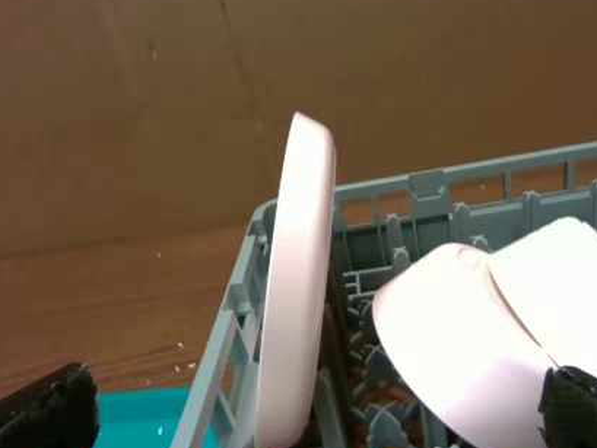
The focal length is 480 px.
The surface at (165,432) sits 0.342 m from the camera.
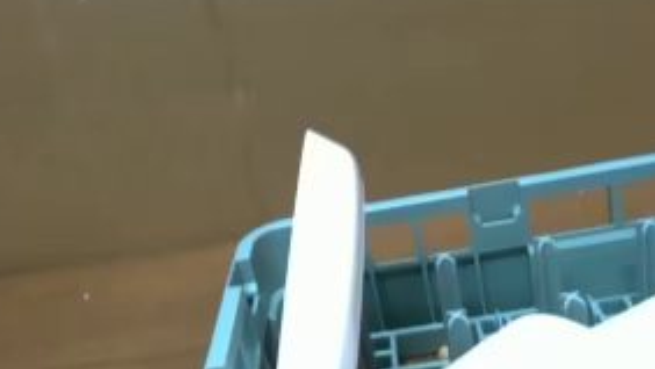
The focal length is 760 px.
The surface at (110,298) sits 0.630 m from the camera.
